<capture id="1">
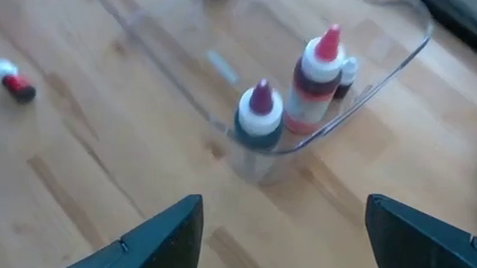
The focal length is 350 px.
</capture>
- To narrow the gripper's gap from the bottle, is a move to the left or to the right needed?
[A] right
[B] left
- A
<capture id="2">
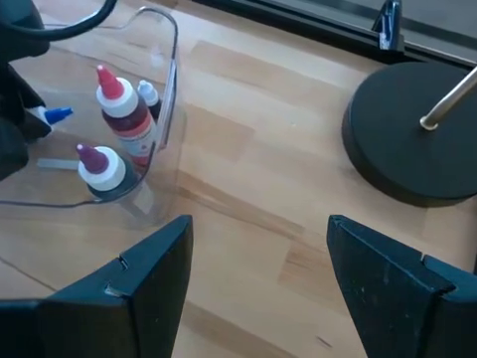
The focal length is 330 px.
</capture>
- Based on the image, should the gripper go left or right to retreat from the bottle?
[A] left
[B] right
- B
